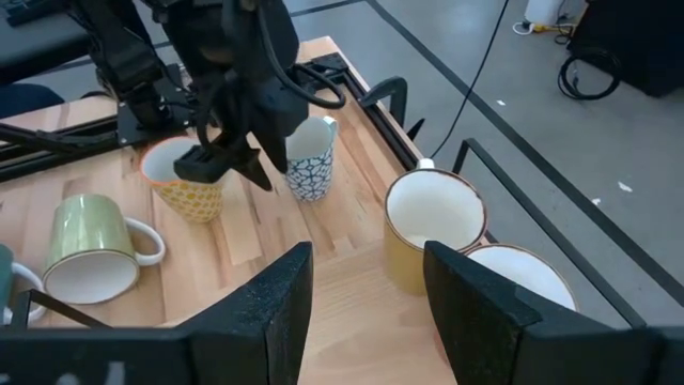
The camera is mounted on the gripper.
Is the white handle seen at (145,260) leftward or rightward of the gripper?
left
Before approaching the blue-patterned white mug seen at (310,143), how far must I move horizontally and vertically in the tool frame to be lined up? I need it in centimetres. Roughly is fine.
5 left, 5 down
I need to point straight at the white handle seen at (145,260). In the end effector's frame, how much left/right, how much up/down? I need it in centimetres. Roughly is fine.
26 left, 19 down
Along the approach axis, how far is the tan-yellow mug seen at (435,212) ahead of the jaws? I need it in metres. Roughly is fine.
0.20
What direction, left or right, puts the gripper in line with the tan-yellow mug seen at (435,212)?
right
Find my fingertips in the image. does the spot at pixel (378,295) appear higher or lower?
Lower
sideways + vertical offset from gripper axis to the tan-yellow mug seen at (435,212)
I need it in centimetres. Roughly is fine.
8 right, 7 down
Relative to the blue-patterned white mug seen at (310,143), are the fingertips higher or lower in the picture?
Lower
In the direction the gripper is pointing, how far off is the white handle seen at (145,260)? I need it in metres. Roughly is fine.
0.30
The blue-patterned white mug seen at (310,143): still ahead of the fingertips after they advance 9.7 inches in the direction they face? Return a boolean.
True
